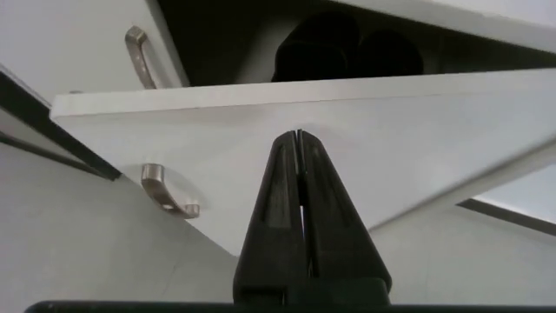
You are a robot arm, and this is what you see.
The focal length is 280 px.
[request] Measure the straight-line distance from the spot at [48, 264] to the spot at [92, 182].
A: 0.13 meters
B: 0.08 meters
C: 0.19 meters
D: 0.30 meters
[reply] D: 0.30 meters
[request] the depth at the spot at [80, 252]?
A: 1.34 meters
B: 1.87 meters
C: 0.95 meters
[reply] C: 0.95 meters
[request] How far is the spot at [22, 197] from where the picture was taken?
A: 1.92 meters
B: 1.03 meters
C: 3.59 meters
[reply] B: 1.03 meters
